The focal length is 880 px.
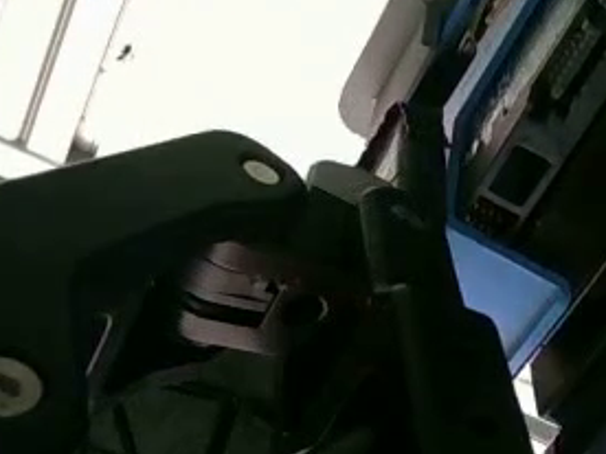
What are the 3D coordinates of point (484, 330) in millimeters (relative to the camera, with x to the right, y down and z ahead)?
(20, 11, 93)

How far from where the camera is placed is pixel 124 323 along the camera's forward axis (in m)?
0.101

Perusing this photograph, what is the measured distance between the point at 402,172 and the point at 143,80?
0.583 ft

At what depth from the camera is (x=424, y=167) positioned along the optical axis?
0.418ft

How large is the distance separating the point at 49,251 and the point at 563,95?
0.064 metres

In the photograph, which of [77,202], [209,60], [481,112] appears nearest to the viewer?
[77,202]

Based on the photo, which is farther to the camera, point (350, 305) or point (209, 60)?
point (209, 60)

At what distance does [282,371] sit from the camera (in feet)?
0.350

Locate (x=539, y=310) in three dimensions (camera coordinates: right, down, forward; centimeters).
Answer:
(3.3, 1.2, 11.8)

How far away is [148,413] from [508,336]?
130.6cm

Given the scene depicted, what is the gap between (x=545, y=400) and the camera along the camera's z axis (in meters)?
0.131

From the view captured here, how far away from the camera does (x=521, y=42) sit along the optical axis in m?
0.128

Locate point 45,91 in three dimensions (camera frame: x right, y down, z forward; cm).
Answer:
(-8.1, -4.3, 29.5)

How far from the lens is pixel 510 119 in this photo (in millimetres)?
114

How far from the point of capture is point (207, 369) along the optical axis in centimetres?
10.8

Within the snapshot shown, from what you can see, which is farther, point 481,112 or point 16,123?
point 16,123

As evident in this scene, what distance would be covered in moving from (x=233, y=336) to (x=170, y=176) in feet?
0.068

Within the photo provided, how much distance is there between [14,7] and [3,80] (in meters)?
0.025

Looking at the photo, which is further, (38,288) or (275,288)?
(275,288)

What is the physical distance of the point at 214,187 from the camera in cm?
10.2

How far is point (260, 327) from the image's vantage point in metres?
0.108

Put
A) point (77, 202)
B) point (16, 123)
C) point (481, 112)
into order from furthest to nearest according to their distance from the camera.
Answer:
point (16, 123)
point (481, 112)
point (77, 202)

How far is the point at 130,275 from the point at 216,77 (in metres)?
0.201
